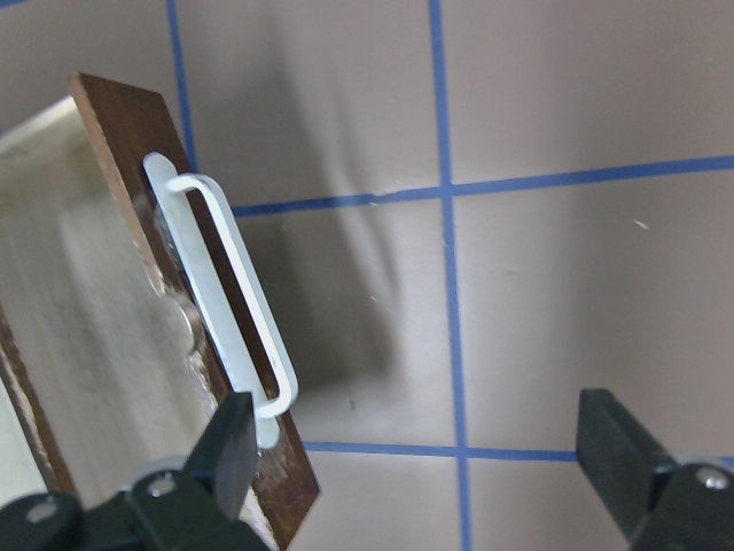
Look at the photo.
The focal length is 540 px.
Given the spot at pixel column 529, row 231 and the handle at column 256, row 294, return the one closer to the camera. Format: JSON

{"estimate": "handle at column 256, row 294"}

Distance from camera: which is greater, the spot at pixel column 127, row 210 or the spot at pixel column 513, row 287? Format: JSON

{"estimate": "spot at pixel column 513, row 287"}

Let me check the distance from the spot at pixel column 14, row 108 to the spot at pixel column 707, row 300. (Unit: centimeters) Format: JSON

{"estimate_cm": 66.0}

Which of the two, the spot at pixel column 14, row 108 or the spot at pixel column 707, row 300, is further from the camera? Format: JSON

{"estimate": "spot at pixel column 14, row 108"}

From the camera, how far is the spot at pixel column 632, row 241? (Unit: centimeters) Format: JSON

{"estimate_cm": 41.3}

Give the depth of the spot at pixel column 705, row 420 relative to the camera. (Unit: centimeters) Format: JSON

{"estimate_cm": 42.5}

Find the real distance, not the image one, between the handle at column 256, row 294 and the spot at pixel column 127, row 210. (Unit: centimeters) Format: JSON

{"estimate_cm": 8.9}

